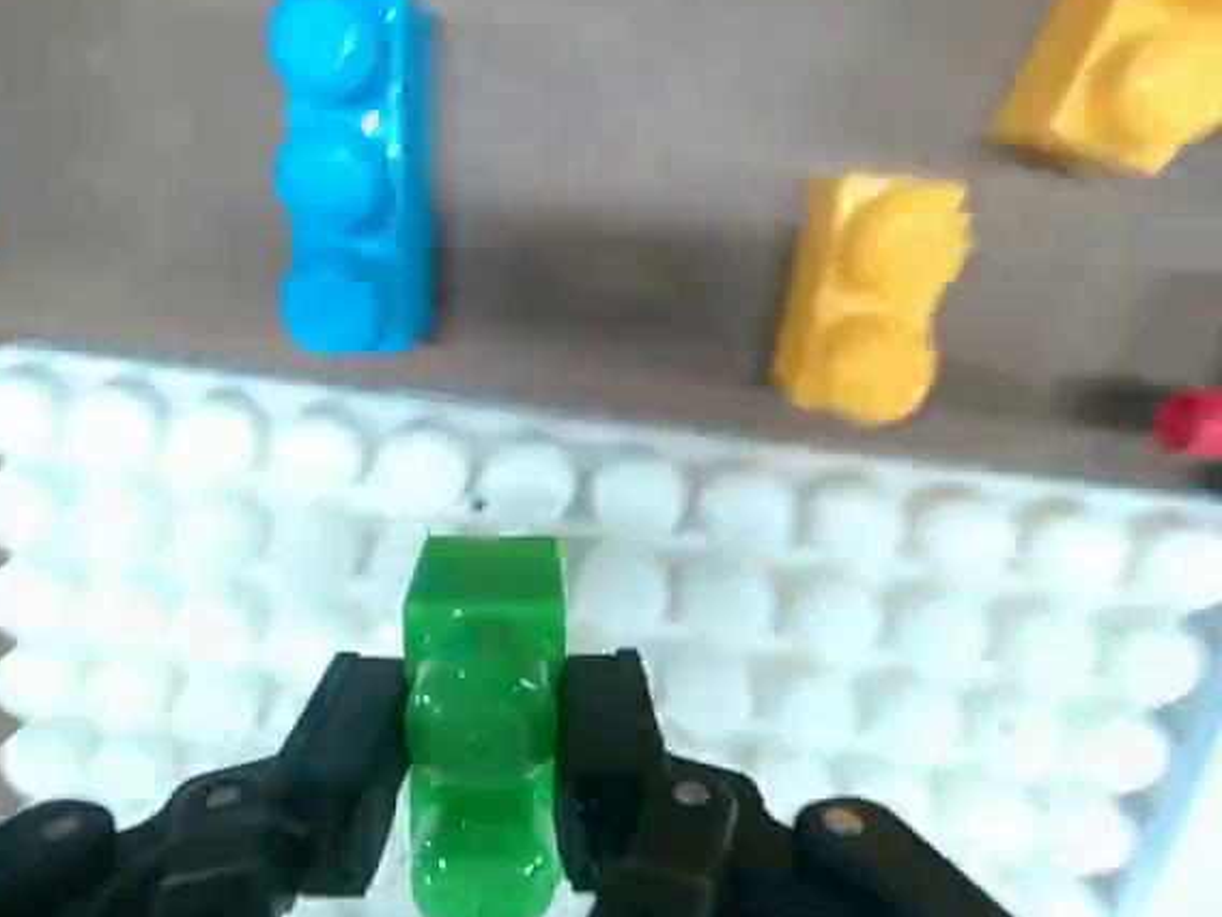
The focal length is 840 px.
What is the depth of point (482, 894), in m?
0.133
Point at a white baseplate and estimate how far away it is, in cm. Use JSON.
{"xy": [956, 646], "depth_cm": 24.5}
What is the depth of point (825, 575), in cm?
24.8
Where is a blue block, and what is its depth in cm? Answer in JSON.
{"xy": [349, 44], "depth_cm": 19.4}
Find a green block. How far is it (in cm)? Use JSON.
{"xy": [482, 603], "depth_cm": 13.4}
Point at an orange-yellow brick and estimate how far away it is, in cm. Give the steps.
Position in the image: (885, 246)
Edge pixels: (848, 419), (898, 176)
Size in pixels = sqrt((898 - 848)**2 + (419 - 176)**2) = 248 px
Real size ~ 6.3 cm
Distance from the camera = focal length * real size / size in pixels = 840 * 6.3 / 248 = 21.3 cm
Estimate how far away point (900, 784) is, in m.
0.262
